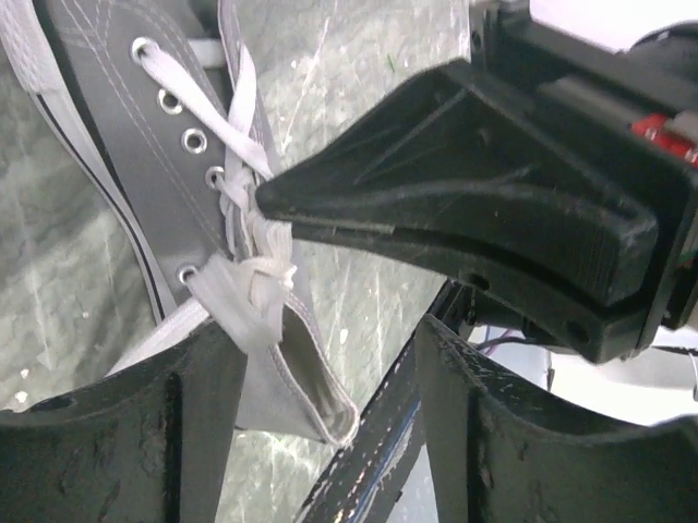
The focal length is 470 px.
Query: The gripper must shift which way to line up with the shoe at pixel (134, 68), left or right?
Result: Looks like left.
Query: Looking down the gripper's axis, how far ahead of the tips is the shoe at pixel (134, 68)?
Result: 6.3 cm.
